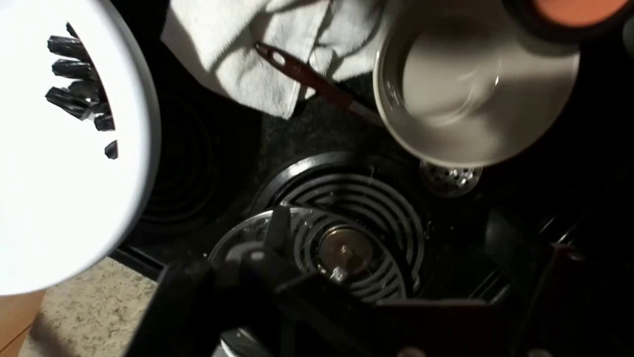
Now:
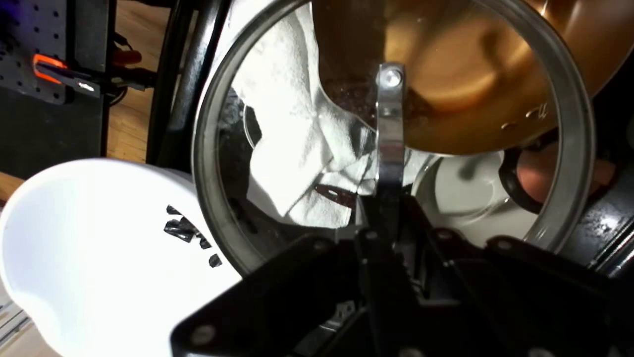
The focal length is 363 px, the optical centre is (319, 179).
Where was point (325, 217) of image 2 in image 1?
[264, 92]
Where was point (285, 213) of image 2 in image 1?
[210, 68]
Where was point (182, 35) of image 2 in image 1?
out of view
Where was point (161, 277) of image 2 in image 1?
[33, 160]
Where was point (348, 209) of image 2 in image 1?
[296, 87]
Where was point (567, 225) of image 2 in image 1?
moved
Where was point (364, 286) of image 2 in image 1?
on the gripper
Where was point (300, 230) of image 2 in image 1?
[231, 104]
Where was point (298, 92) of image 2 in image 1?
out of view
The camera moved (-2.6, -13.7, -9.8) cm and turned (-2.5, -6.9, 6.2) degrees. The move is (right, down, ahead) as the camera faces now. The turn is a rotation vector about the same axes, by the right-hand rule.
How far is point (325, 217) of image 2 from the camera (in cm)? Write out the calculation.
Same point in image 1: (264, 92)
Lens distortion: small
Corrected for the turn = (264, 92) rotated by (2.5, 6.9, -6.2) degrees = (298, 80)
Disparity in y = 80 - 217 = -137 px
Pixels from centre = 80 - 179 = -99 px
Depth = (focal length · move down - pixels from centre · move ahead) / disparity = (363 · (-13.7) - (-99) · (-9.8)) / (-137) = (-4973.1 - 970.2) / (-137) = -5943.3 / (-137) = 43.4 cm
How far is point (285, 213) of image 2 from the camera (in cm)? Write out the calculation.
Same point in image 1: (210, 68)
Lens distortion: small
Corrected for the turn = (210, 68) rotated by (2.5, 6.9, -6.2) degrees = (243, 64)
Disparity in y = 64 - 213 = -149 px
Pixels from centre = 64 - 179 = -115 px
Depth = (focal length · move down - pixels from centre · move ahead) / disparity = (363 · (-13.7) - (-115) · (-9.8)) / (-149) = (-4973.1 - 1127) / (-149) = -6100.1 / (-149) = 40.9 cm
